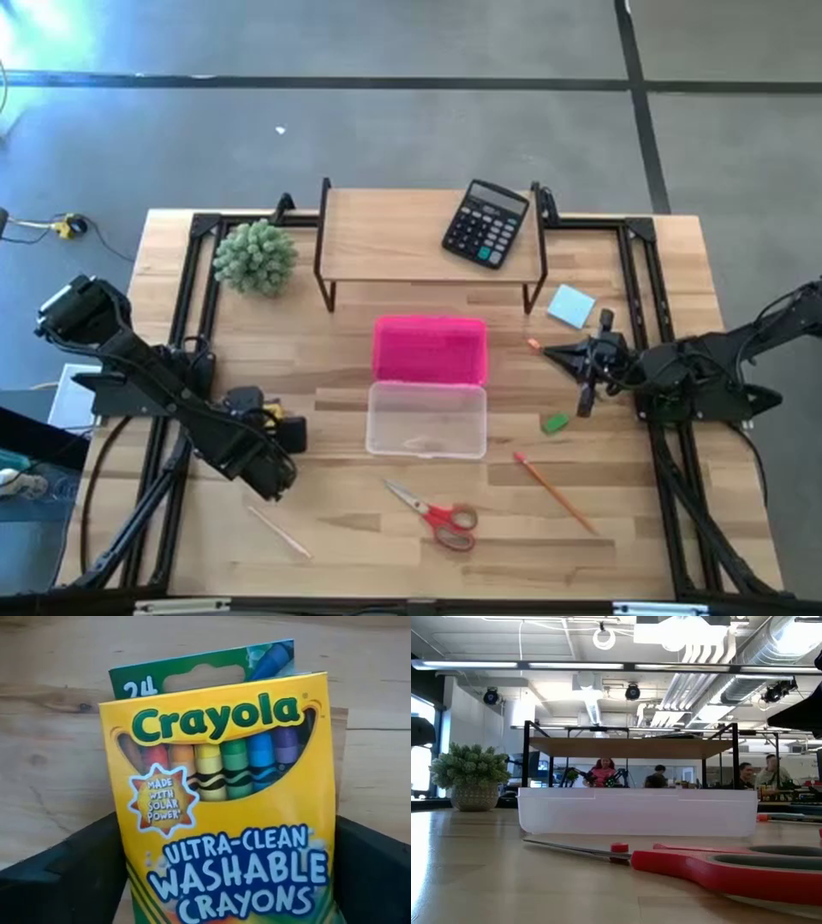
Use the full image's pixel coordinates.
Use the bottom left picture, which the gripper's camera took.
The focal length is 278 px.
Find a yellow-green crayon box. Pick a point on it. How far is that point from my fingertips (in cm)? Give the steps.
Where the fingertips would meet: at (230, 820), depth: about 11.0 cm
Yellow-green crayon box: at (223, 813), depth: about 8.0 cm
Ahead = object depth - fingertip depth = 8.0 - 11.0 = -3.0 cm
Right of the fingertips: about -0.5 cm
Down from the fingertips: about -0.7 cm
Straight-line distance = sqrt(ahead^2 + right^2 + down^2) = sqrt((-3.0)^2 + (-0.5)^2 + (-0.7)^2) = 3.1 cm
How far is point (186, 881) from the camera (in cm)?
8.2
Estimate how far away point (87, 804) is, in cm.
12.1
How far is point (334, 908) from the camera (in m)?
0.084
